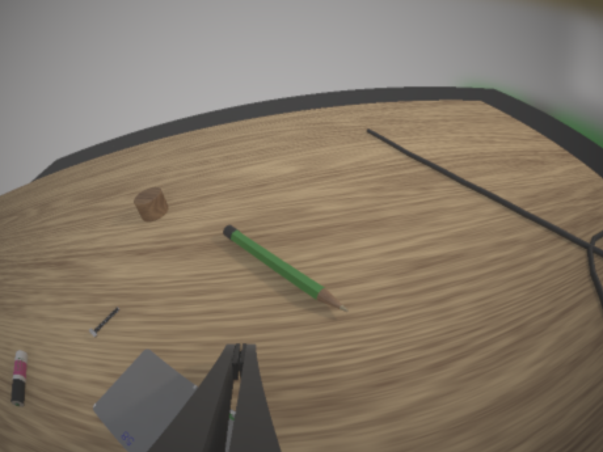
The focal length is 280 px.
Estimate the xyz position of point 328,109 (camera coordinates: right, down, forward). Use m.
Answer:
(0.050, -0.199, 0.453)

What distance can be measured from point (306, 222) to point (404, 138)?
20.1 centimetres

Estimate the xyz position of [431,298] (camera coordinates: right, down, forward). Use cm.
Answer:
(7.8, 4.3, 15.2)

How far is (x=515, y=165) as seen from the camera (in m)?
0.260

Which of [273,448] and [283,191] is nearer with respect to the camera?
[273,448]

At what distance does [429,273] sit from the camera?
167 mm

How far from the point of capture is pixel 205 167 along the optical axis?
12.72 inches

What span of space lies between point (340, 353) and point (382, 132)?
29.8cm

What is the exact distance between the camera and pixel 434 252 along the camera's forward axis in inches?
7.09

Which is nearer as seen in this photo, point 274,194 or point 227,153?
point 274,194

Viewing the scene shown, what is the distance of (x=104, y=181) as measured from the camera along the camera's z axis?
0.343 m

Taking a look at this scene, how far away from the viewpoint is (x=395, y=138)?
33.3cm

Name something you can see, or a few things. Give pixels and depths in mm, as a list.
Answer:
- cylinder [151,205]: 233 mm
- pencil [283,267]: 172 mm
- bolt [104,322]: 148 mm
- battery [19,379]: 98 mm

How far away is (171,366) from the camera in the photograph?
13.0 cm

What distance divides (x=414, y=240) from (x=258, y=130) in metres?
0.300

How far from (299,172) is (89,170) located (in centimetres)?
39.5

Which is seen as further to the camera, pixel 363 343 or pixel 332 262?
pixel 332 262

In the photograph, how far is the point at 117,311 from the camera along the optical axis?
0.516ft
